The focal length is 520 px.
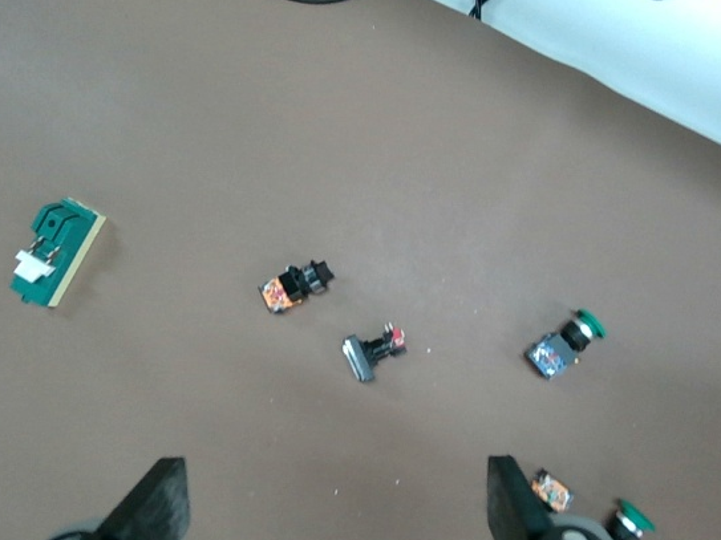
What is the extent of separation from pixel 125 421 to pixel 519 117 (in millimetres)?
566

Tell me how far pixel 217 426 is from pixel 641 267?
1.643 feet

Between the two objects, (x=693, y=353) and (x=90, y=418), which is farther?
(x=90, y=418)

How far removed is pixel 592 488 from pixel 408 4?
580 mm

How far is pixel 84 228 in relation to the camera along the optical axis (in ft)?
1.913

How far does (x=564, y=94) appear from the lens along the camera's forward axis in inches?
22.75

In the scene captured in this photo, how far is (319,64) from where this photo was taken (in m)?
0.606

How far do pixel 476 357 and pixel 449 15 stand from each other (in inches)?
15.50

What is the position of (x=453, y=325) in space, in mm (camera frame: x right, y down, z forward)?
(102, 62, 562)

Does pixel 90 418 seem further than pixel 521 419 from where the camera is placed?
Yes

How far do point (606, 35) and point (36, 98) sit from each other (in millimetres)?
674

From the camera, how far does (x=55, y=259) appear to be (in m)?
0.573

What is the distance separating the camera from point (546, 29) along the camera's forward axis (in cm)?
58.6

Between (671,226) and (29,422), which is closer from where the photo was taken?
(671,226)

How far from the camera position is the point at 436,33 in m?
0.598

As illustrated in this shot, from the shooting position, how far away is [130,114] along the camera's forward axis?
0.619 meters

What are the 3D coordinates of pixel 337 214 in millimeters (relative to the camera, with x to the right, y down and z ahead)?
(-25, -63, 586)

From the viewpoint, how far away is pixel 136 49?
627 millimetres

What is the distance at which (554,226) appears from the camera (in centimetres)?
56.3

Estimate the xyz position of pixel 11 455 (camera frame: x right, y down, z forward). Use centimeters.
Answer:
(-40.5, 21.6, 59.3)

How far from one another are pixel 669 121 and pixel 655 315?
0.217 meters
